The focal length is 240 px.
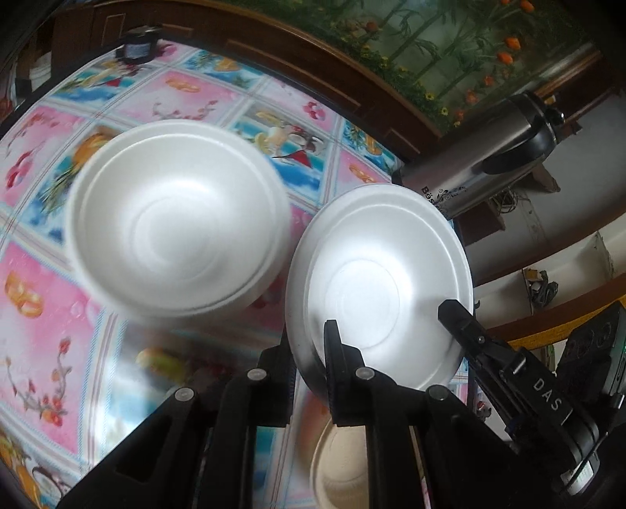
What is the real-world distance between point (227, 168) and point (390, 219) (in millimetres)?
121

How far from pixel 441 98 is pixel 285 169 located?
44.88 inches

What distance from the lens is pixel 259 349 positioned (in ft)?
0.557

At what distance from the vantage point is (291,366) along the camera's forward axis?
86 millimetres

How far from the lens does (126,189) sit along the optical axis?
0.424ft

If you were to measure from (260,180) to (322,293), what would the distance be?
0.091m

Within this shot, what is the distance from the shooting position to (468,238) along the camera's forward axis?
134.9 centimetres

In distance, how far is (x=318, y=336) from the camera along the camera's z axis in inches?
5.05

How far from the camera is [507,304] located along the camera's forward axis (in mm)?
954

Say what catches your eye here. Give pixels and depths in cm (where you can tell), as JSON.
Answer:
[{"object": "small dark jar", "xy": [139, 45]}, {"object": "white foam bowl", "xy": [176, 219], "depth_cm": 16.9}, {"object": "steel thermos jug", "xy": [489, 165], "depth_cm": 22.6}, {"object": "flowered tablecloth", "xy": [47, 274]}, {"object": "beige plate", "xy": [337, 462], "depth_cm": 16.2}, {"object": "white foam plate", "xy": [380, 282], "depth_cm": 15.7}]

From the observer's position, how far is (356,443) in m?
0.178

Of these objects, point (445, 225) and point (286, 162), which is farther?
point (286, 162)

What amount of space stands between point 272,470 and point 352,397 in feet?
0.456

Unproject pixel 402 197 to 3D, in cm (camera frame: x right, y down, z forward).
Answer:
(5.6, -4.1, 13.5)

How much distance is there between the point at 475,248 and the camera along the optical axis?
1372mm

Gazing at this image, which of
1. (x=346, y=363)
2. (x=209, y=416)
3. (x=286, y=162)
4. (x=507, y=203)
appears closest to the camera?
(x=209, y=416)

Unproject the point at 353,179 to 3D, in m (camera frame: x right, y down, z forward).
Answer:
(0.060, -0.116, 0.313)
